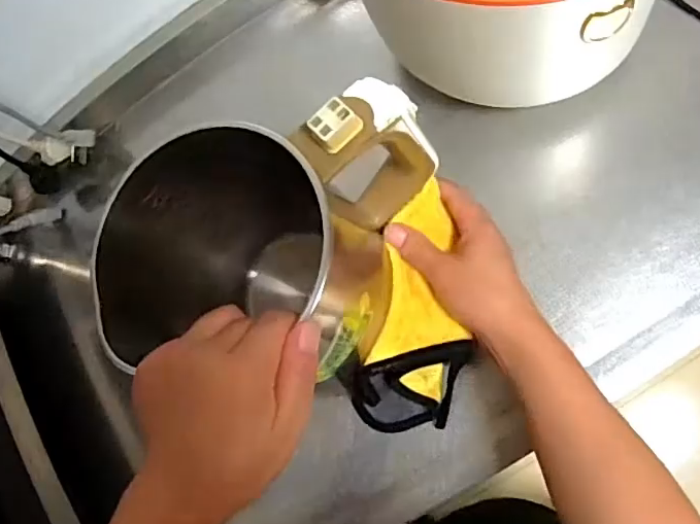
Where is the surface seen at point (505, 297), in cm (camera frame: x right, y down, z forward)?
(10.3, 2.3, 41.5)

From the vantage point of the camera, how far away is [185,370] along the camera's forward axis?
295 millimetres

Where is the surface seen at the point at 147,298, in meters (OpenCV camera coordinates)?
(-0.154, 0.025, 0.465)

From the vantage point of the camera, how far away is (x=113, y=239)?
1.463ft

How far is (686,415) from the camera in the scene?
112.1 cm

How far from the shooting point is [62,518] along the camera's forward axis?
20.22 inches

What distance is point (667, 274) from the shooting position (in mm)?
497

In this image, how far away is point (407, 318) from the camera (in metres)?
0.464

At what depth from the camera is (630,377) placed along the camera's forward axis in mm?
492

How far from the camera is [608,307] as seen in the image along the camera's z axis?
0.508m

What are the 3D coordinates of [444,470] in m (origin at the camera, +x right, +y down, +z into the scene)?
(0.078, 0.175, 0.512)

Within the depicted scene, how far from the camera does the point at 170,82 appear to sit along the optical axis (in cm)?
65.5

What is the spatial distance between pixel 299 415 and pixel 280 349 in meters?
0.034
